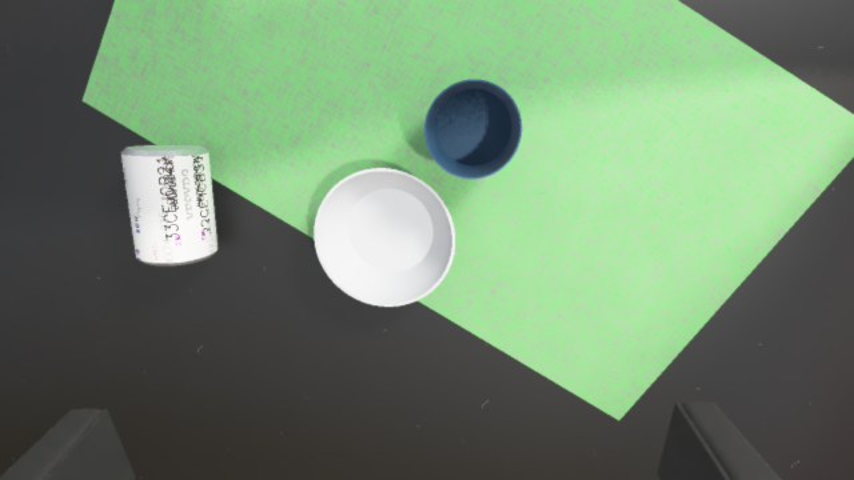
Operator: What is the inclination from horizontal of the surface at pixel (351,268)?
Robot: roughly 56°
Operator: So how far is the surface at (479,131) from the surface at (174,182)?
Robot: roughly 11.3 inches
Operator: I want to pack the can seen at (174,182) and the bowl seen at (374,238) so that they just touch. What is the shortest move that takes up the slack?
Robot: roughly 4.3 inches
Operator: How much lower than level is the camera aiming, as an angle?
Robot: roughly 73°
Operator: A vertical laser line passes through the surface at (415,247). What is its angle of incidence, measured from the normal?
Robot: roughly 0°
